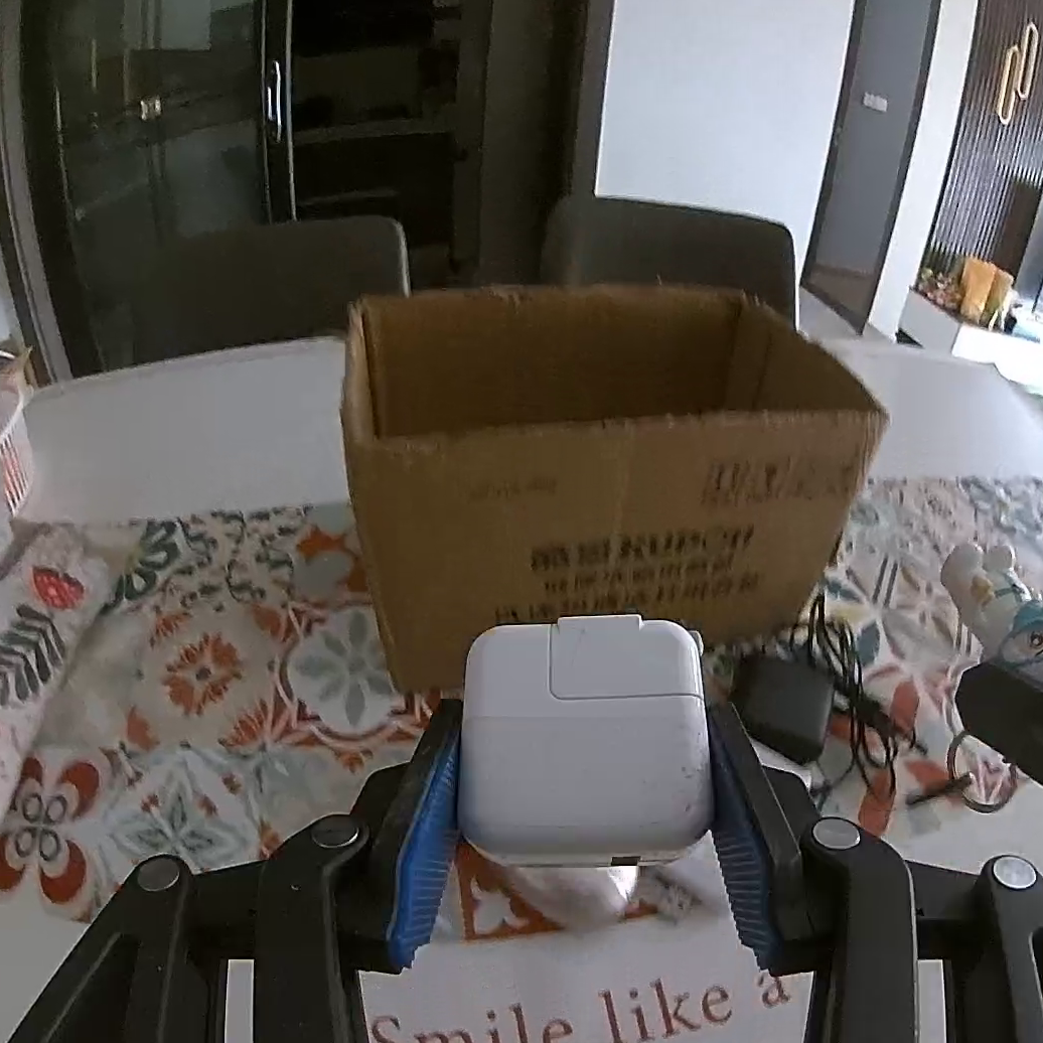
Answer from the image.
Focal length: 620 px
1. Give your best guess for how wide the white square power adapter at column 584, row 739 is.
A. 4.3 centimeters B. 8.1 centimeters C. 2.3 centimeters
A
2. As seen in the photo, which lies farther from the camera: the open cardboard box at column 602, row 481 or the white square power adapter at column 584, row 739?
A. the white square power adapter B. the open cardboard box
B
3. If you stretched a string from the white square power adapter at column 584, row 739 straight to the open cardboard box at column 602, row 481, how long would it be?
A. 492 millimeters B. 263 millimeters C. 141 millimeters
C
